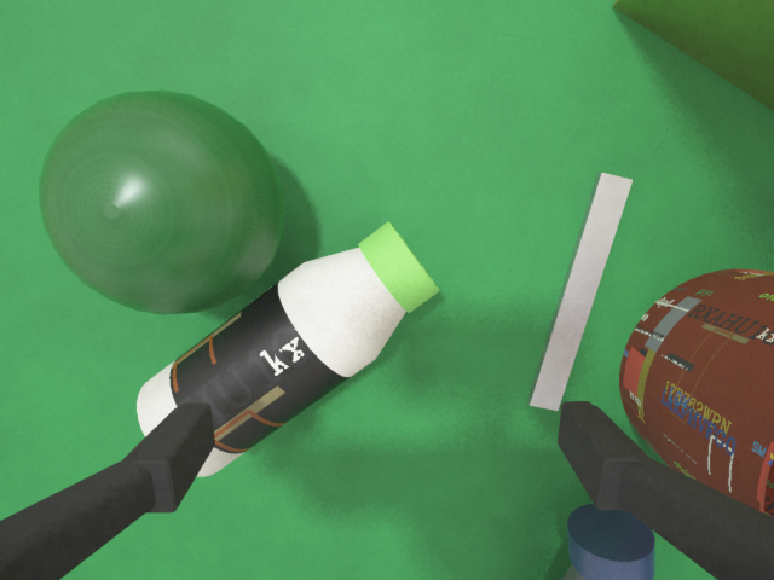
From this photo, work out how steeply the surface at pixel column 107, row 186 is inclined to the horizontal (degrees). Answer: 10
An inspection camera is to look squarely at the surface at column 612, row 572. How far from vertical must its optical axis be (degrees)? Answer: 23
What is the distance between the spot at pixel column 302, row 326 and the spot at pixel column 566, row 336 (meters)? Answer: 0.11
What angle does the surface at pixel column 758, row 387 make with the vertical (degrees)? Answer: 0
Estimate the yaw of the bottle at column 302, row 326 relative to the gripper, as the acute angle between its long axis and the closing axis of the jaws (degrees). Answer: 37
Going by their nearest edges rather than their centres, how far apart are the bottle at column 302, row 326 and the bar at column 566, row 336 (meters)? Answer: 0.05
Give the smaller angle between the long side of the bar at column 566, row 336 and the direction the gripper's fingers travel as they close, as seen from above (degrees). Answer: 77
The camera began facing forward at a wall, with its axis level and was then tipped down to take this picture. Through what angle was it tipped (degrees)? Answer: 78
